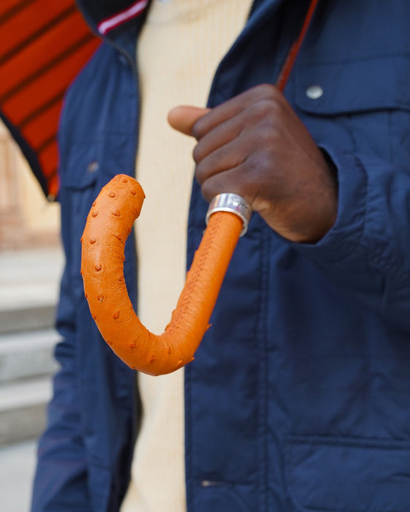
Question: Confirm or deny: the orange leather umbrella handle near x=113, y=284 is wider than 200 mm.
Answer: no

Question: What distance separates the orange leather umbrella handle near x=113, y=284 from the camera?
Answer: Around 49.7 cm.

